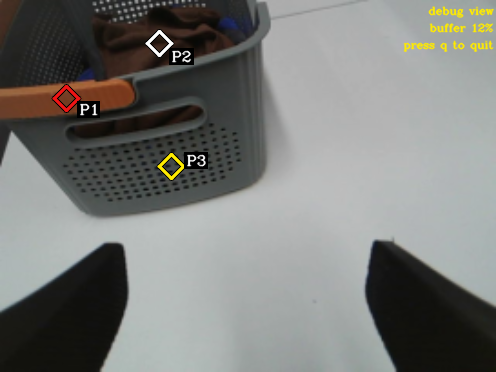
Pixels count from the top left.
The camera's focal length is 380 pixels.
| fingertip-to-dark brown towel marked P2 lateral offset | left 9.8 cm |
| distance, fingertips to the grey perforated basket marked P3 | 28.0 cm |
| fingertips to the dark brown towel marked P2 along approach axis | 38.0 cm |
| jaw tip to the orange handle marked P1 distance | 23.7 cm |
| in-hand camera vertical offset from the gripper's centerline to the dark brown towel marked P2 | up 5.0 cm |
